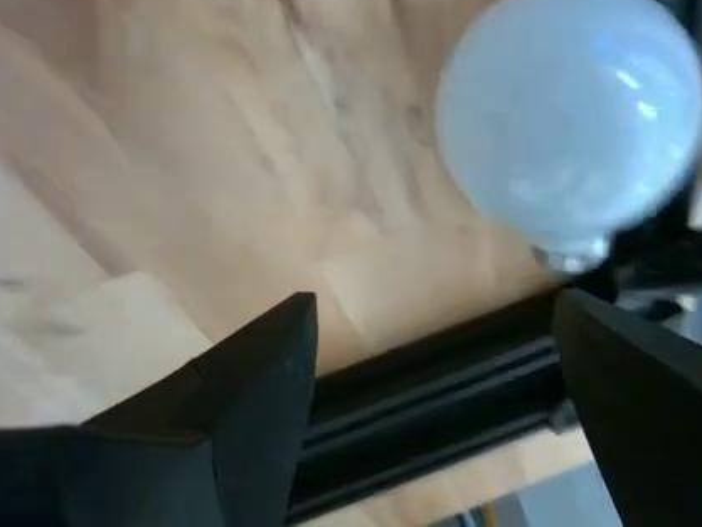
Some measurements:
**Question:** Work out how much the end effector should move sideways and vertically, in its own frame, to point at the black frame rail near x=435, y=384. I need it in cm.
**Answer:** Right 0.4 centimetres, down 7.9 centimetres.

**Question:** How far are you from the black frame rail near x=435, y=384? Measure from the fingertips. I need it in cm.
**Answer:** 11.4 centimetres.

